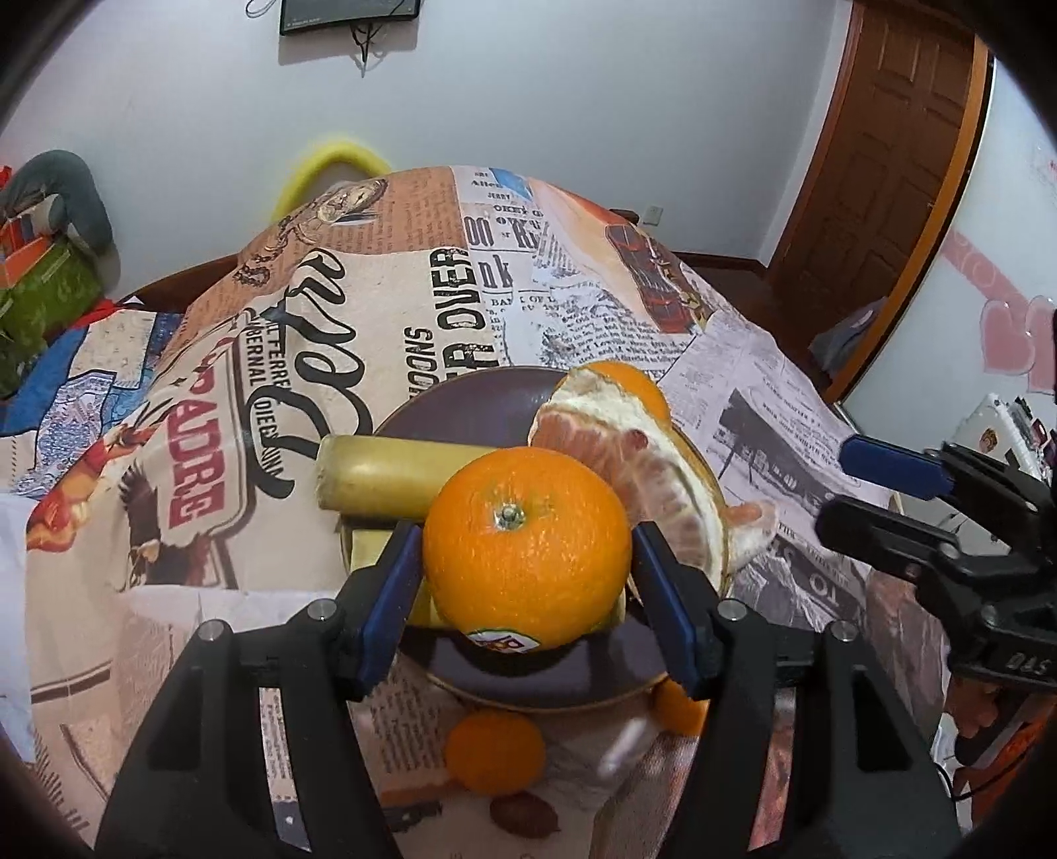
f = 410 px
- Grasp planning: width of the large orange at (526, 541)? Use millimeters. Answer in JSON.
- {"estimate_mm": 57}
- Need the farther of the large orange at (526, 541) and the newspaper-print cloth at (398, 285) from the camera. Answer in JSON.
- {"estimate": "newspaper-print cloth"}
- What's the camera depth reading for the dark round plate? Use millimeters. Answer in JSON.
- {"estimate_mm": 232}
